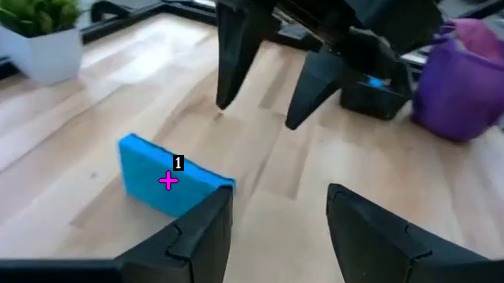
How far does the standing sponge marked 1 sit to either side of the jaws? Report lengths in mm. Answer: Roughly 80 mm left for the standing sponge marked 1.
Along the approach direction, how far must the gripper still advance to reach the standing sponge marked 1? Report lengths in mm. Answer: Something like 119 mm.
